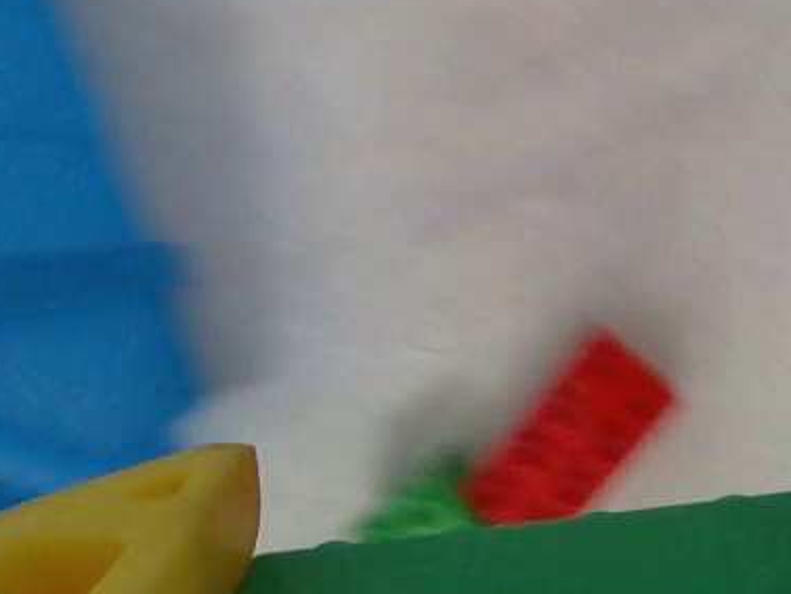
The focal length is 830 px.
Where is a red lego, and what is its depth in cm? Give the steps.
Position in the image: (605, 399)
Edge pixels: (531, 413), (607, 479)
Size in pixels = sqrt((607 - 531)^2 + (479 - 413)^2) = 101 px
Physical size: about 2.8 cm
Distance from the camera = focal length * physical size / size in pixels = 830 * 2.8 / 101 = 23.0 cm
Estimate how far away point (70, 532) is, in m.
0.070
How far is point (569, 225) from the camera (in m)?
0.259
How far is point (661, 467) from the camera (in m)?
0.253
